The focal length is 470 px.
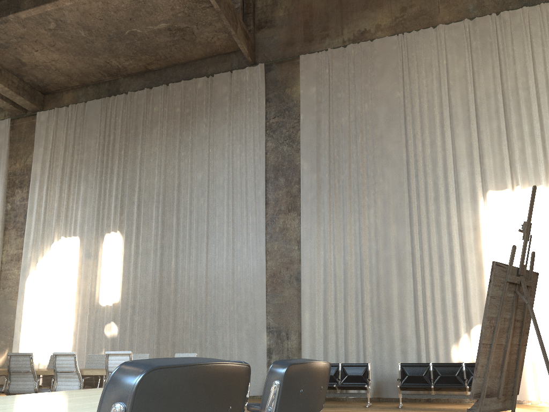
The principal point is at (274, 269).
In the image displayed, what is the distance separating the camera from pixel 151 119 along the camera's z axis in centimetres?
1345

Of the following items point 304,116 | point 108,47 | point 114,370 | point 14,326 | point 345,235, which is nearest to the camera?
point 114,370

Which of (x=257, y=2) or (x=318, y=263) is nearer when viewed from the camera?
(x=318, y=263)

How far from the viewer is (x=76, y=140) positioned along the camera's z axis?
1423cm

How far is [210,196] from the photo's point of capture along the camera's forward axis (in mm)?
12411

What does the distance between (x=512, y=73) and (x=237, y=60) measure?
22.9ft

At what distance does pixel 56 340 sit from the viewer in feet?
43.2

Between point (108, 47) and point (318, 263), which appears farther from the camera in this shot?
point (108, 47)

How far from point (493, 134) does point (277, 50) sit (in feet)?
19.8

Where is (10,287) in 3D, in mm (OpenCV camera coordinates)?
(-7966, 529, 14243)

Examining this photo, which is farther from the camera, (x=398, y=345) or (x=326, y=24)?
(x=326, y=24)

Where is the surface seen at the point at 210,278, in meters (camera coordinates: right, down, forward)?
(-1.62, 0.23, 11.94)

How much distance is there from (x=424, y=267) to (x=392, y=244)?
2.86 feet

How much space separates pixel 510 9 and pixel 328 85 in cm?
438

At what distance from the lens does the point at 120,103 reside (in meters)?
13.9

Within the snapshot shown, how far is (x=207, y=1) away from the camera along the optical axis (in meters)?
11.3

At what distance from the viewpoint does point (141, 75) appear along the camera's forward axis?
14.1m

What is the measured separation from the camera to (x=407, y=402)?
32.7 feet

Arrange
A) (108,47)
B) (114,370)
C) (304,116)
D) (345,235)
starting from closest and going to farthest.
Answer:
(114,370), (345,235), (304,116), (108,47)

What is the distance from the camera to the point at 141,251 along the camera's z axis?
12704 mm

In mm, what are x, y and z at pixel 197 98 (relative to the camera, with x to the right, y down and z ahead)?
(-2155, -4762, 13105)

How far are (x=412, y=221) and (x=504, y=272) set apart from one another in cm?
749

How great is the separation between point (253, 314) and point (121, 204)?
16.8 feet
